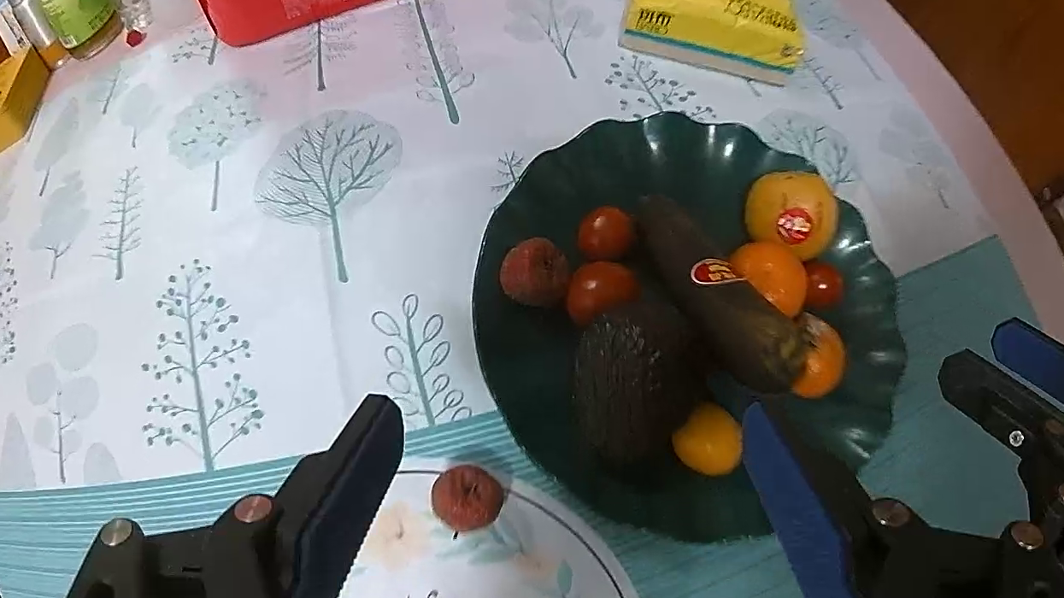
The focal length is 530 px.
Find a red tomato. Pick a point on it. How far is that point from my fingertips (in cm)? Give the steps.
Where the fingertips would meet: at (565, 403), depth ≈ 13.1 cm
Red tomato: at (600, 286), depth ≈ 24.5 cm
Ahead = object depth - fingertip depth = 24.5 - 13.1 = 11.4 cm
Right of the fingertips ≈ 1.6 cm
Down from the fingertips ≈ -2.5 cm
Distance = sqrt(ahead^2 + right^2 + down^2) = sqrt(11.4^2 + 1.6^2 + (-2.5)^2) = 11.8 cm
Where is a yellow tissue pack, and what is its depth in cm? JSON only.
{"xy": [708, 1], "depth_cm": 32.3}
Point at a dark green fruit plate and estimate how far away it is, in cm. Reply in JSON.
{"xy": [704, 167], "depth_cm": 30.6}
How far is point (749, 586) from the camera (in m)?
0.21
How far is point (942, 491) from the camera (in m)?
0.24
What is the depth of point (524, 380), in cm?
23.2
